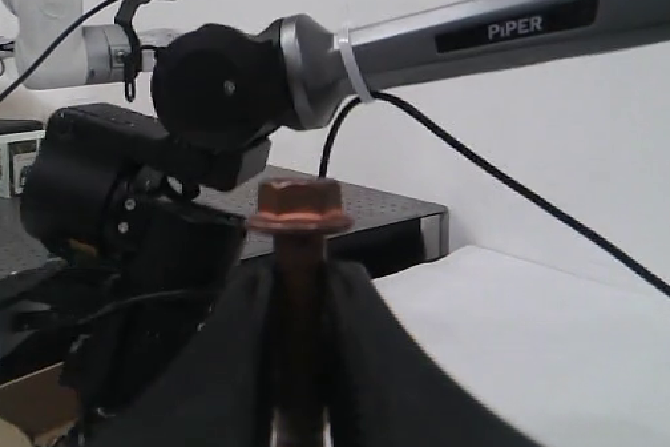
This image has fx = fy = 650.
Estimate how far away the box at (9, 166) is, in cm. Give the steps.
Actual size ≈ 10.4 cm
Edge pixels: (9, 135), (9, 197)
Size in pixels = 197 - 135 = 62 px
Distance = focal length * actual size / size in pixels = 650 * 10.4 / 62 = 109.0 cm
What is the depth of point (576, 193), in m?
0.860
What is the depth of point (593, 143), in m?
0.833
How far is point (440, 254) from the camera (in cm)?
101.8
